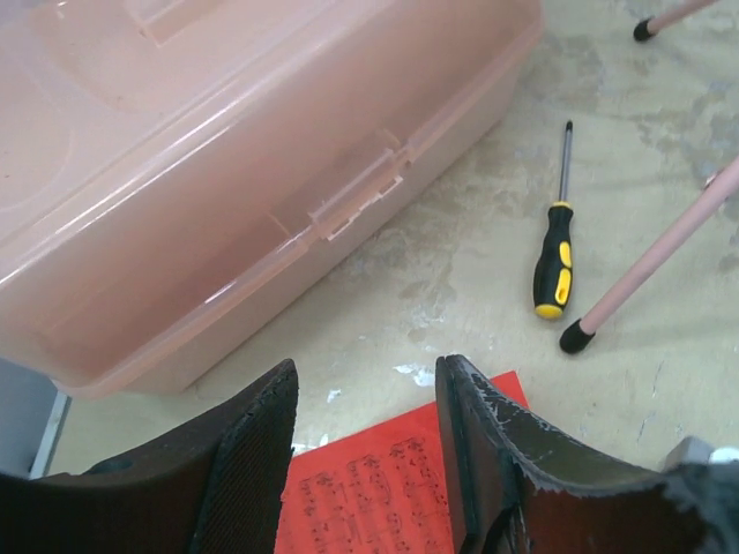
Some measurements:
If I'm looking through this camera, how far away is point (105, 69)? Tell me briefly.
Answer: 26.3 centimetres.
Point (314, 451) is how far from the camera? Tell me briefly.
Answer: It's 37.8 centimetres away.
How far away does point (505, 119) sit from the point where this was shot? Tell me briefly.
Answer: Estimated at 47.4 centimetres.
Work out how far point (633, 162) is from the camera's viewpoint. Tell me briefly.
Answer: I'd say 44.0 centimetres.
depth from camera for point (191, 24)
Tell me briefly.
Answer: Point (191, 24) sits about 27.3 centimetres away.
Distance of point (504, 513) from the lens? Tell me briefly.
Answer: That's 7.1 centimetres.
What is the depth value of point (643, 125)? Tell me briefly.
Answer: 45.4 centimetres.
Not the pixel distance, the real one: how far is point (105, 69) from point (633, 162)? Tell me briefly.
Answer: Close to 41.7 centimetres.
